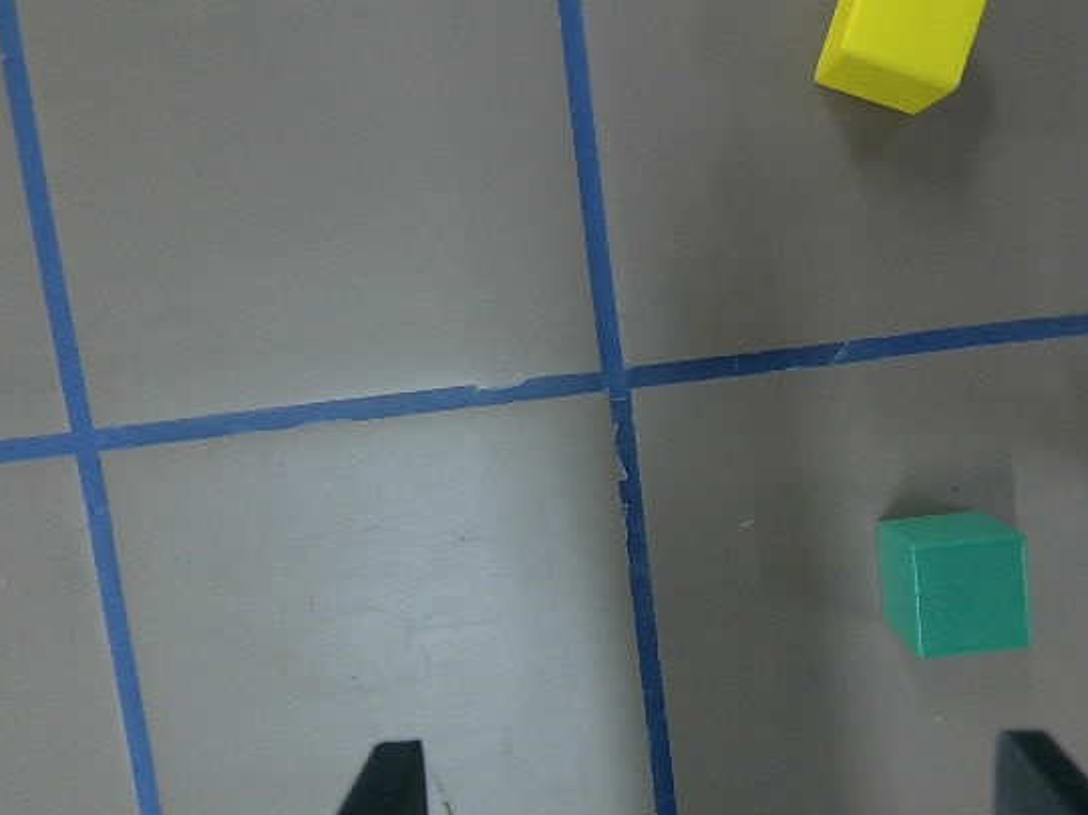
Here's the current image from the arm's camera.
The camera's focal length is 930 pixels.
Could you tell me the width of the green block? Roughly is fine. about 6 cm
